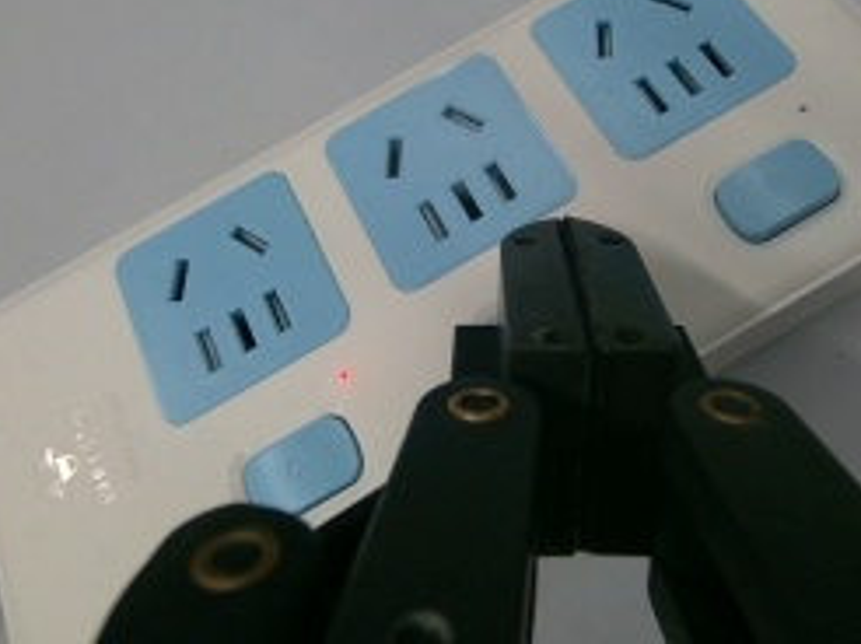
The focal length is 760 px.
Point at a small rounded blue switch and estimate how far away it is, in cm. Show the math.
Pixel: (785, 183)
Edges: (725, 222), (827, 160)
Span in pixels = √((827 - 725)² + (222 - 160)²) = 119 px
Real span ≈ 1.8 cm
Distance from the camera = focal length × real span / span in pixels = 760 × 1.8 / 119 = 11.5 cm
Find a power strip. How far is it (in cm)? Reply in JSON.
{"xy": [687, 106], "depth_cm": 12.4}
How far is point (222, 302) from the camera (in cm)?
12.6
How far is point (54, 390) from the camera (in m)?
0.12
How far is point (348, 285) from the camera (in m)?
0.12
